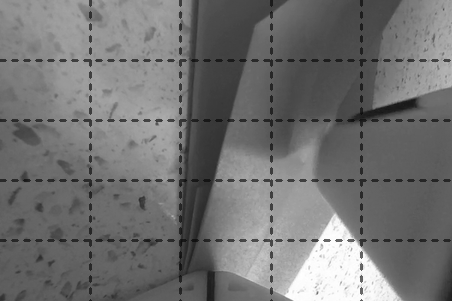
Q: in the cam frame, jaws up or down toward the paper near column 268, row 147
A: Up.
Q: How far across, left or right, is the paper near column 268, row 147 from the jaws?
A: Right 1.7 centimetres.
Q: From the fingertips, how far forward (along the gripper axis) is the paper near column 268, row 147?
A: 1.8 centimetres.
